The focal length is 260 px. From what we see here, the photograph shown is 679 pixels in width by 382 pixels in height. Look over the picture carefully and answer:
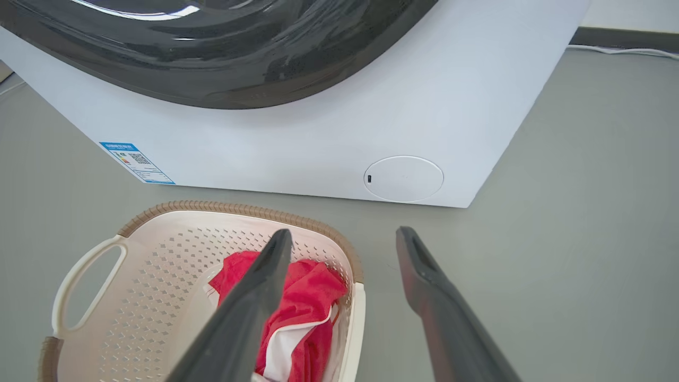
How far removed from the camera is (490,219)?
0.408 m

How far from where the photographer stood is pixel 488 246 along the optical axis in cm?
38.8

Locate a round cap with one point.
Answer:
(403,179)

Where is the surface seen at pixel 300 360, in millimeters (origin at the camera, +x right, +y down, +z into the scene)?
(-34, 136, 235)

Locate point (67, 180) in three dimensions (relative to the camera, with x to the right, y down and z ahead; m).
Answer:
(-0.633, -0.071, 0.587)

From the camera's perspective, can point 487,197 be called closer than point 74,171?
Yes

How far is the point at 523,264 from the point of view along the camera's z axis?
370mm

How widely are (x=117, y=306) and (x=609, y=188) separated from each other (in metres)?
0.711

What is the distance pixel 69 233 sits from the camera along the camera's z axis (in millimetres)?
512

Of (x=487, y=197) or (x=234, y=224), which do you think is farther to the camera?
(x=487, y=197)

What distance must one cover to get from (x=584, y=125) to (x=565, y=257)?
0.288 metres

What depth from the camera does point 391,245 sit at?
40.5 centimetres

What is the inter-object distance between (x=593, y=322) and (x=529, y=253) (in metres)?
0.111

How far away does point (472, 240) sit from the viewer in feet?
1.299

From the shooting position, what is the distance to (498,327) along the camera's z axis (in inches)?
13.21

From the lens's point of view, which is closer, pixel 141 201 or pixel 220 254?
pixel 220 254

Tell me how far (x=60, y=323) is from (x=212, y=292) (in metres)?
0.181

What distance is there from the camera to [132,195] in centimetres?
51.1
